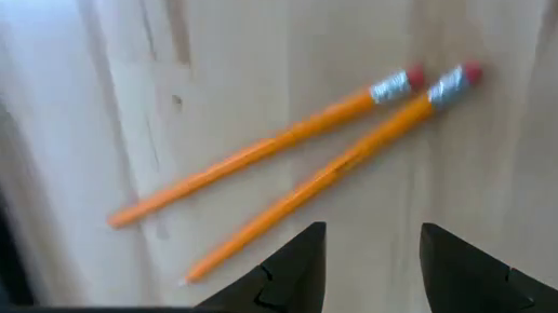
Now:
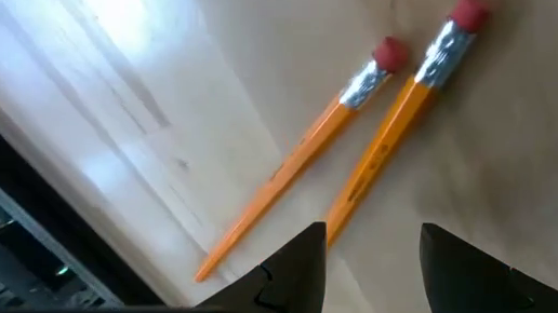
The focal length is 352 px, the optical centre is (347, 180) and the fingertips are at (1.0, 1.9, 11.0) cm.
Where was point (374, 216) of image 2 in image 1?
[338, 195]
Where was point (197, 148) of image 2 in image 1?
[207, 95]
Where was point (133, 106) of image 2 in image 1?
[158, 29]
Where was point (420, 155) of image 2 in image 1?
[399, 154]
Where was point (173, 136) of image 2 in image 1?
[188, 76]
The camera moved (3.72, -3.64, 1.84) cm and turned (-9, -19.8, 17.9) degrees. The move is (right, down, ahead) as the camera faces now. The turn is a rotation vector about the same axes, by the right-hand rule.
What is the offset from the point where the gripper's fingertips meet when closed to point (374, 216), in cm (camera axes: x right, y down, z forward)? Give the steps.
Same point in image 1: (338, 195)
Lens distortion: small
With the camera's turn undone = (338, 195) rotated by (9, 19.8, -17.9) degrees = (459, 121)
Disparity in y = 121 - 216 = -95 px
Pixels from centre = 121 - 180 = -59 px
Depth = (focal length * move down - pixels from centre * move ahead) / disparity = (352 * (-3.64) - (-59) * 1.84) / (-95) = (-1281.28 - (-108.56)) / (-95) = -1172.72 / (-95) = 12.3 cm
Right of the camera = (x - centre x) * depth / focal length = (374 - 347) * 12.3 / 352 = 0.9 cm
Down from the camera = (y - centre y) * depth / focal length = (216 - 180) * 12.3 / 352 = 1.3 cm
From the fingertips = (right, down, depth) - fingertips = (0.9, 1.3, 12.3) - (1.0, 1.9, 11.0) = (-0.1, -0.6, 1.3) cm
Between the fingers? maybe
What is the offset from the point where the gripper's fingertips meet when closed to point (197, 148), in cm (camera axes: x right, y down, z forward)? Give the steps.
Same point in image 1: (207, 95)
Lens distortion: small
With the camera's turn undone = (207, 95) rotated by (9, 19.8, -17.9) degrees = (304, 72)
Disparity in x = 304 - 197 = 107 px
Pixels from centre = 304 - 347 = -43 px
Depth = (focal length * move right - pixels from centre * move ahead) / disparity = (352 * 3.72 - (-43) * 1.84) / 107 = (1309.44 - (-79.12)) / 107 = 1388.56 / 107 = 13.0 cm
Right of the camera = (x - centre x) * depth / focal length = (197 - 347) * 13.0 / 352 = -5.5 cm
Down from the camera = (y - centre y) * depth / focal length = (148 - 180) * 13.0 / 352 = -1.2 cm
From the fingertips = (right, down, depth) - fingertips = (-5.5, -1.2, 13.0) - (1.0, 1.9, 11.0) = (-6.5, -3.1, 2.0) cm
Between the fingers? no
